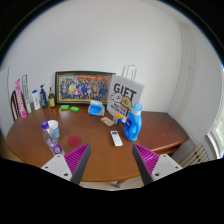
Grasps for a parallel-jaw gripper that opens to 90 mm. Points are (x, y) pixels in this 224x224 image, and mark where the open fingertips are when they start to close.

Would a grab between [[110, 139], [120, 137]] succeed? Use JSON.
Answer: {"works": true}

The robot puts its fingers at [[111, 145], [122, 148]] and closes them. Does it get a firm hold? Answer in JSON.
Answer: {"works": false, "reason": "slips"}

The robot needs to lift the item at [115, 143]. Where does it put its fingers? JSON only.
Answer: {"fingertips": [[109, 140], [121, 139]]}

